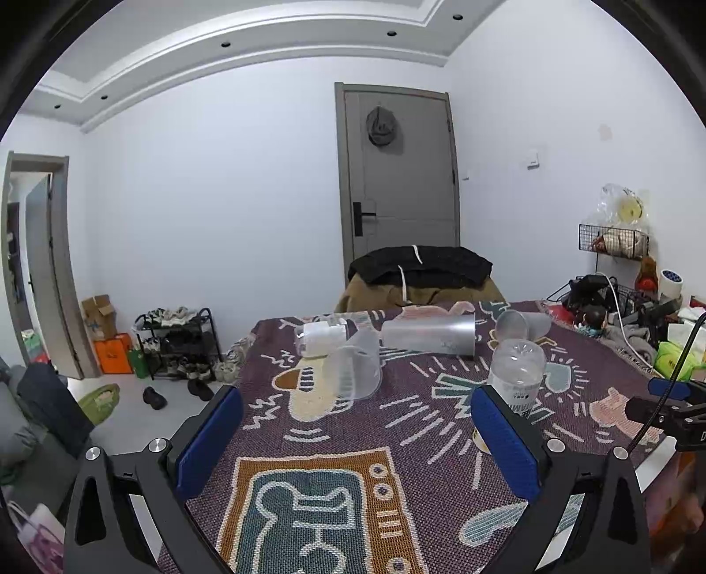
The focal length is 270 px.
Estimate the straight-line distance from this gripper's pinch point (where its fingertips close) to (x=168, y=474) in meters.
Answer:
0.095

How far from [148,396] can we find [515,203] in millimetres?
2559

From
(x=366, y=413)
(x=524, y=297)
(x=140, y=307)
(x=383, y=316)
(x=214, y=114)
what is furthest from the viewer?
(x=140, y=307)

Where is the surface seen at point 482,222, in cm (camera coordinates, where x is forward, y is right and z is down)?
(159.5, 83.8, -55.6)

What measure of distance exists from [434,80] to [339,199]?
1.304 meters

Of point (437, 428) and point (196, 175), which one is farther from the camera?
point (196, 175)

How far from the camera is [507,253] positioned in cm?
138.1

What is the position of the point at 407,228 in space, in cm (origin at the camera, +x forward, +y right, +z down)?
(187.0, 37.3, -55.9)

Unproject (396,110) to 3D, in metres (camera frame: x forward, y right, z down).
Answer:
(1.588, 0.302, -1.430)

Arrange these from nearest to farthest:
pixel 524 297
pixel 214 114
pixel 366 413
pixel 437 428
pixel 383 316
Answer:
pixel 437 428, pixel 366 413, pixel 383 316, pixel 524 297, pixel 214 114

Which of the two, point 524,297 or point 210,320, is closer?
point 524,297

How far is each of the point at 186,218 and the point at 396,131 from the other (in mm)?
1608

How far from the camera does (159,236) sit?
5.284 ft

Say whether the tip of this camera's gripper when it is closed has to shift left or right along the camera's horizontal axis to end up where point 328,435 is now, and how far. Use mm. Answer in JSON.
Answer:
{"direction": "left", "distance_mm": 34}

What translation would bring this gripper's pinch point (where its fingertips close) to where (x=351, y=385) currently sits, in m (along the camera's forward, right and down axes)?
(0.267, -0.005, 0.083)

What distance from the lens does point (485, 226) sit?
5.148 ft

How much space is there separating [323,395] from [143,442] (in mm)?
1499

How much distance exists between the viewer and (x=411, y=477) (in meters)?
0.247

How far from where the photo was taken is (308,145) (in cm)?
160.9

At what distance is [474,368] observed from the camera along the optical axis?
1.476 feet

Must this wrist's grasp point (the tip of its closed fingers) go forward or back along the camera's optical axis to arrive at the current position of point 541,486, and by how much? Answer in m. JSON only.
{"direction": "back", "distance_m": 0.080}

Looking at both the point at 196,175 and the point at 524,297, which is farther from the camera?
the point at 196,175

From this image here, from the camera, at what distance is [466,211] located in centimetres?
177.8

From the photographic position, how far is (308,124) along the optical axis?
5.107ft

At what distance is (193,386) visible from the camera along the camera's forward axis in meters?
1.564

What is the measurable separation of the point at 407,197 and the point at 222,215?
1.311 meters

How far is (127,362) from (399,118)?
2.938 m
